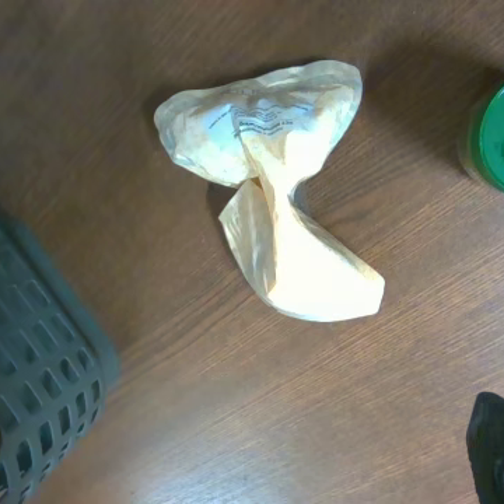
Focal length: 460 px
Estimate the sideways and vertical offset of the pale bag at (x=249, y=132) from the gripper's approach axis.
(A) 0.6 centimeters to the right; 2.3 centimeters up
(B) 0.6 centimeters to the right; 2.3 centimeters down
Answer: (A) 0.6 centimeters to the right; 2.3 centimeters up
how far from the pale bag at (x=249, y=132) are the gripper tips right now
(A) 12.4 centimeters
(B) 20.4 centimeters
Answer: (B) 20.4 centimeters
